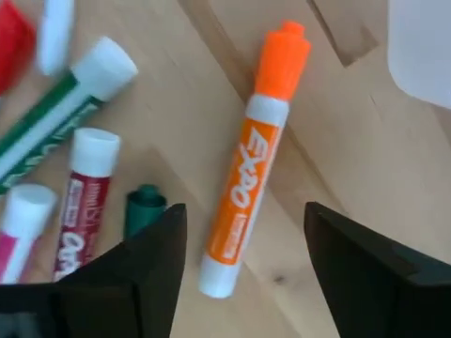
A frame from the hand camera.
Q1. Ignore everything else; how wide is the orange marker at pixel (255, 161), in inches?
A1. Something like 0.6 in.

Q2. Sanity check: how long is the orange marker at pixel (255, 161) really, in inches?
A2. I'd put the orange marker at pixel (255, 161) at 4.9 in.

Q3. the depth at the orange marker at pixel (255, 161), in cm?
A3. 12.5 cm from the camera.

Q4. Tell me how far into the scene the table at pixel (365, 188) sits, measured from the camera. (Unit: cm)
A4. I'd say 14.5 cm.

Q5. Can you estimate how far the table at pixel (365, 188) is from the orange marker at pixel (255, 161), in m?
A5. About 0.060 m.

